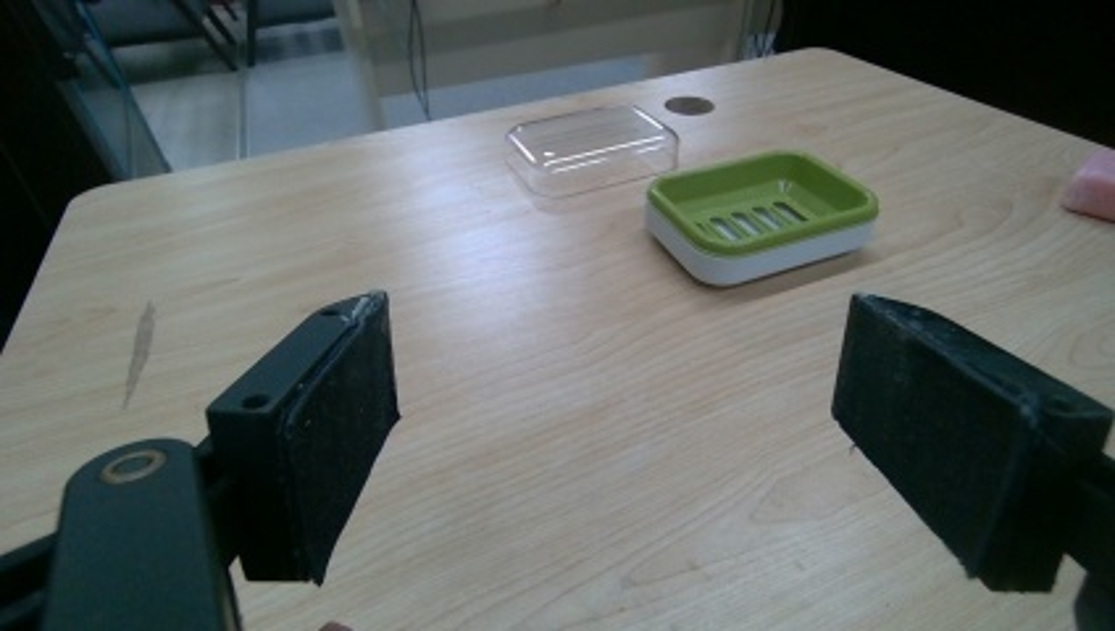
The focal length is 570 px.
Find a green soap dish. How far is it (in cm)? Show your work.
Location: (763, 214)
Opposite edges: (658, 238), (871, 192)
Span in the image = √((871 − 658)² + (238 − 192)²) = 218 px
True span ≈ 13.7 cm
Distance from the camera = focal length × true span / span in the image = 570 × 13.7 / 218 = 35.8 cm
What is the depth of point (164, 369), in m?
0.32
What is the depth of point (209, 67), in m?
2.91
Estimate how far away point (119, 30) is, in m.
2.48
